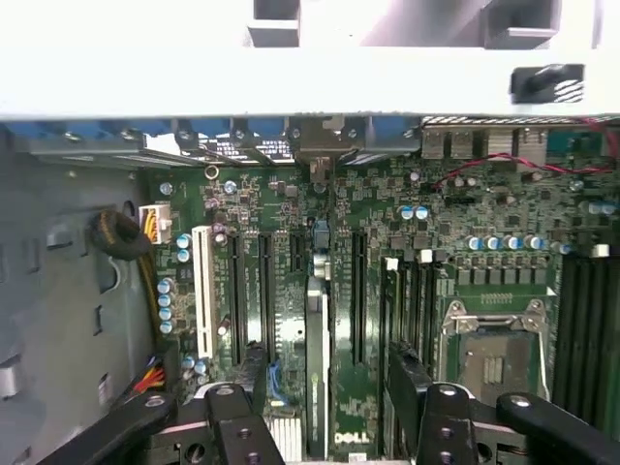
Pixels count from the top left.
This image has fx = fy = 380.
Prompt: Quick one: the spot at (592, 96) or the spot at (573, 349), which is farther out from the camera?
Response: The spot at (573, 349) is further away.

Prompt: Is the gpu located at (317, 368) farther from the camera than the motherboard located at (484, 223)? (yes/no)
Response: No

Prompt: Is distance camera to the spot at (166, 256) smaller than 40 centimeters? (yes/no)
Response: Yes

